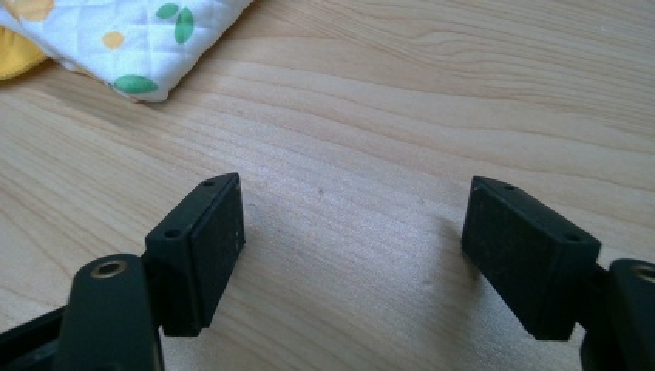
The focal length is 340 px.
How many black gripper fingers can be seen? Two fingers
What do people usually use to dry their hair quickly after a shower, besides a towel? A hair dryer
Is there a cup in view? No, there is no cup in view.
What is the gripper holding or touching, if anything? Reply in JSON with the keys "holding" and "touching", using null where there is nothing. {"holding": null, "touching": null}
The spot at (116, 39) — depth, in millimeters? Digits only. 115
